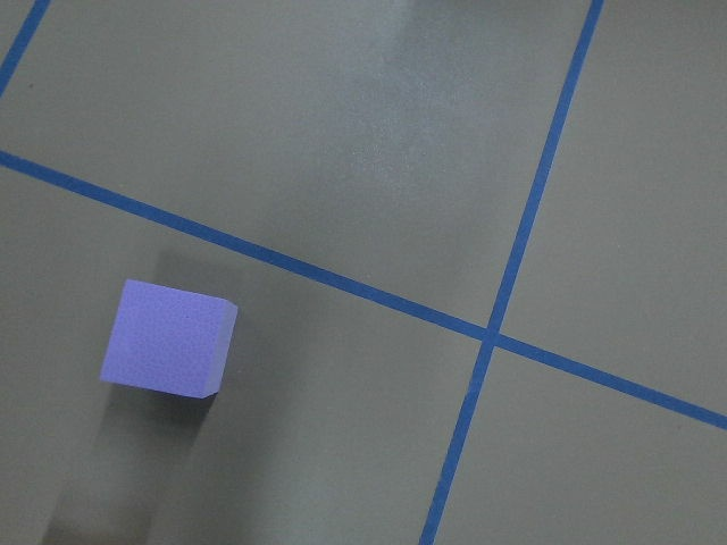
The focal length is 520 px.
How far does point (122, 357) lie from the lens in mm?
308

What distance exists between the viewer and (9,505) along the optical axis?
343 millimetres

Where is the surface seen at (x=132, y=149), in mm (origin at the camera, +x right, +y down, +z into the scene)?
(-169, -89, 383)

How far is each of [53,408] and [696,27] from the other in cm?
59.6

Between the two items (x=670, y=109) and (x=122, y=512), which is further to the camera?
(x=670, y=109)

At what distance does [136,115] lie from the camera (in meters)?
0.387

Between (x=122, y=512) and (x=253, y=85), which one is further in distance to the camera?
(x=253, y=85)

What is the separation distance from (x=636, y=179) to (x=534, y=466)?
0.243m

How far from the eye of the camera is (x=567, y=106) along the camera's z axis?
43.0cm

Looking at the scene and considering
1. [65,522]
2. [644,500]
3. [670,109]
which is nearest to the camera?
[65,522]

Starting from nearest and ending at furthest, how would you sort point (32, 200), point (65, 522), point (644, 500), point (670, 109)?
1. point (65, 522)
2. point (32, 200)
3. point (644, 500)
4. point (670, 109)

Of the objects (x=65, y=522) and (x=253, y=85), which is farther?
(x=253, y=85)

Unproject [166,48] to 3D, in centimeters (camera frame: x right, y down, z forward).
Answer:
(-14.9, -16.8, 39.6)

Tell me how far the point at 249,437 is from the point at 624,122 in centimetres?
38.8

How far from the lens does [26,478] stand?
13.65 inches

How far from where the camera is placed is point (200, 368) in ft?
1.022

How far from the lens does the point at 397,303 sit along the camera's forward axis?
15.44 inches

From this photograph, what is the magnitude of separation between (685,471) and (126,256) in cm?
45.0

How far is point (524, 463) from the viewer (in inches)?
15.28

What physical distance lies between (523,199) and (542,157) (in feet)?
0.130

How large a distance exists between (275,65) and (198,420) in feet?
0.887

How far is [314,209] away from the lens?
1.292 ft

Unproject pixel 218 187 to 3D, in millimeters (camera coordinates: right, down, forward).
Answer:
(-107, -61, 387)
